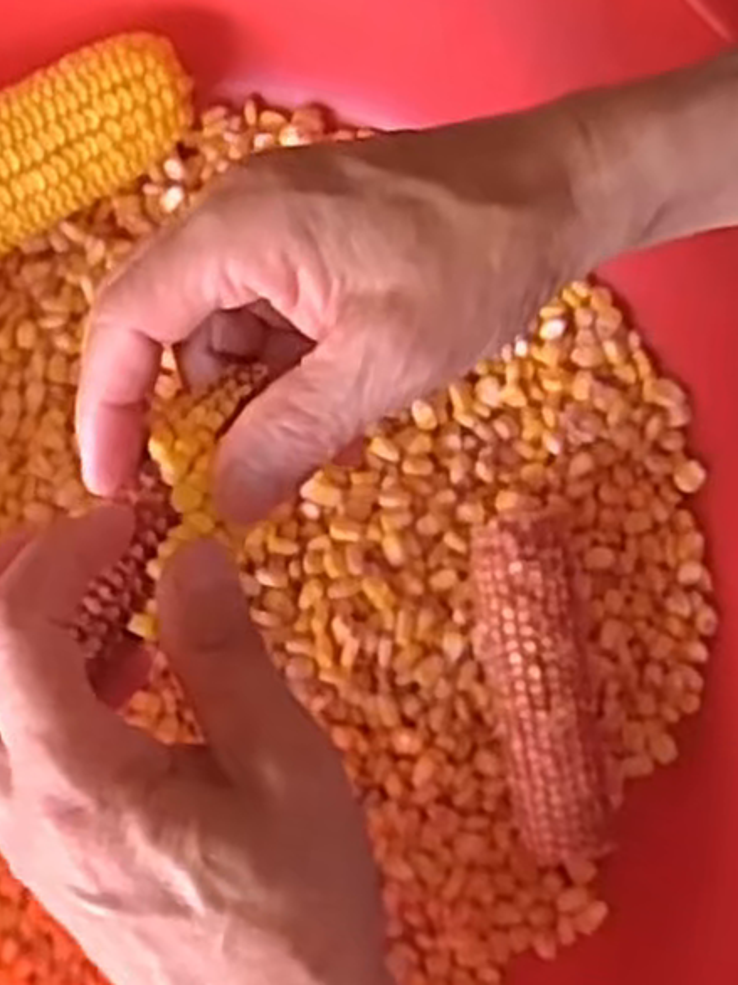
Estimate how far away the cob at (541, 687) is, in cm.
44.2
